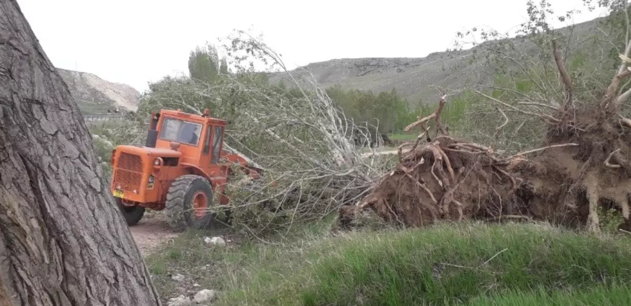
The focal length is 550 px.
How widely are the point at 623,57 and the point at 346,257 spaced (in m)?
4.19

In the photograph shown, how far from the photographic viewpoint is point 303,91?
1050cm

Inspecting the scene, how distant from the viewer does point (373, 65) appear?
73.7m

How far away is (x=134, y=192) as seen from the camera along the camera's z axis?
926cm

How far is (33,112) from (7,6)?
1.50 feet

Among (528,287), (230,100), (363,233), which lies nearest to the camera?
(528,287)

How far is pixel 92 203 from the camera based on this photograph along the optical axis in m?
2.45

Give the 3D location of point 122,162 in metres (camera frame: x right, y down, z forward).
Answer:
(-3.27, 0.16, 9.40)

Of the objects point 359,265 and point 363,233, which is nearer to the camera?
point 359,265

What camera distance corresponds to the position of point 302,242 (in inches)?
288

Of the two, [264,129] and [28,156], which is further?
[264,129]

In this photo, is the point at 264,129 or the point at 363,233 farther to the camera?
the point at 264,129

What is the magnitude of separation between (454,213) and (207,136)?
488 centimetres

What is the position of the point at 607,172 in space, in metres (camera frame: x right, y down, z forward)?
(3.53, 0.23, 6.62)

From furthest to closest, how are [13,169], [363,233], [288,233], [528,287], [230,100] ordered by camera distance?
[230,100] > [288,233] > [363,233] > [528,287] > [13,169]

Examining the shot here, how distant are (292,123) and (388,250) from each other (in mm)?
4835

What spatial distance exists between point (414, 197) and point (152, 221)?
6.38 meters

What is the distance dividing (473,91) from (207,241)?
5052mm

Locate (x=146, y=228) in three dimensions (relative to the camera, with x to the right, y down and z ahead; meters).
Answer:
(-3.19, 1.43, 10.46)

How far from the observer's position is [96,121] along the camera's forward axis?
1168 inches

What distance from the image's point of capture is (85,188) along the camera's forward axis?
244cm

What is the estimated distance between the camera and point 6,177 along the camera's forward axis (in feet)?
7.29

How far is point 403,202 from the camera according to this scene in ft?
23.6
